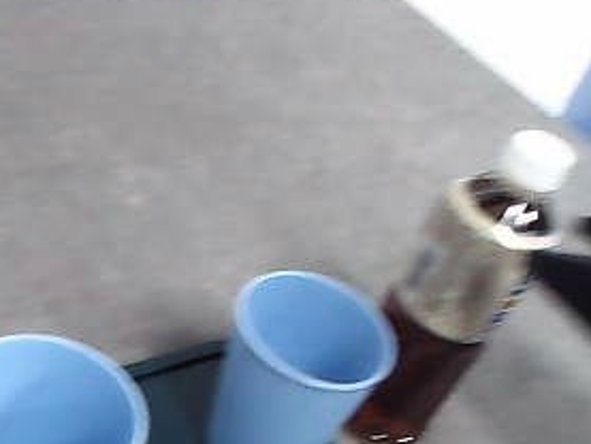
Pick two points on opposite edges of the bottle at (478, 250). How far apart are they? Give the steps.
Actual size ≈ 21.3 cm
Endpoints: (356, 436), (554, 135)
Size in the image = sqrt((554 - 356)^2 + (436 - 135)^2) = 360 px
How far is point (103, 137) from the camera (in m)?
0.747
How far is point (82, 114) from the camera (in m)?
0.758
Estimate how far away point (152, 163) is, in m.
0.744
